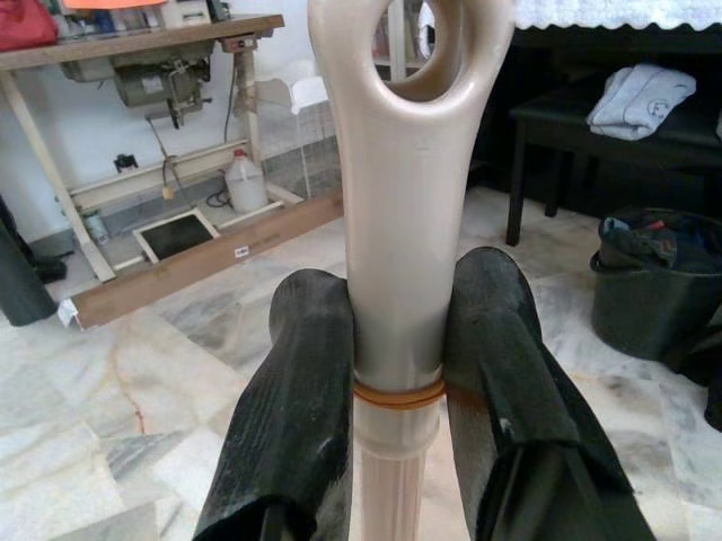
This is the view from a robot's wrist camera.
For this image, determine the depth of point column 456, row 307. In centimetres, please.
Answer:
8.7
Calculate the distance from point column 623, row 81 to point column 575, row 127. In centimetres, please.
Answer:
14.6
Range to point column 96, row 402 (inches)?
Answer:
43.7
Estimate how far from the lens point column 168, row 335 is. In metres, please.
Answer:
1.299
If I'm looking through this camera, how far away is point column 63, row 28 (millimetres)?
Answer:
1312
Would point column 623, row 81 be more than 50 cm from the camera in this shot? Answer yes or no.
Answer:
yes
